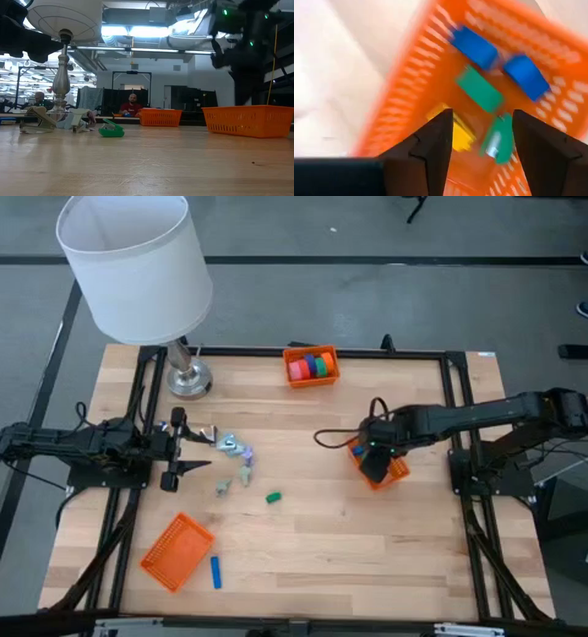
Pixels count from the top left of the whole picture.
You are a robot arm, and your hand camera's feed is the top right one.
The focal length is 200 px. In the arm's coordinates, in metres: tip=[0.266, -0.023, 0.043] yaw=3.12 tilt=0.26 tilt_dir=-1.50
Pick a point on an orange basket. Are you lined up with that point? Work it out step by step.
Orange basket: pixel (559, 66)
Going straight down, the gripper lands at: (482, 104)
Gap right in the picture ≈ 0.058 m
Gap up in the picture ≈ 0.028 m
Picture right, in the arm's axes = (cos(yaw), sin(yaw)) = (cos(3.12), sin(3.12)) = (-1.000, 0.022)
Picture up, in the arm's axes = (-sin(yaw), cos(yaw)) = (-0.022, -1.000)
Move = gap right × picture right + gap up × picture up = 0.058 × (-1.000, 0.022) + 0.028 × (-0.022, -1.000) = (-0.059, -0.027) m
New position = tip + move = (0.266, -0.023) + (-0.059, -0.027) = (0.207, -0.050) m
Length of the move = √((-0.059)² + (-0.027)²) = 0.065 m
Lined up (within 0.02 m)? 0.065 ≥ 0.02, so no
